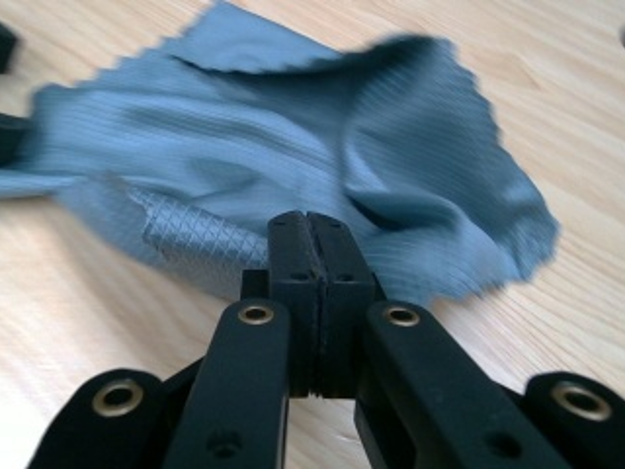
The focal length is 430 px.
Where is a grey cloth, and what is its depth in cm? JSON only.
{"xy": [243, 126], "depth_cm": 19.4}
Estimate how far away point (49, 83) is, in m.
0.216
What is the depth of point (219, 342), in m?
0.067
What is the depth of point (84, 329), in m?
0.156
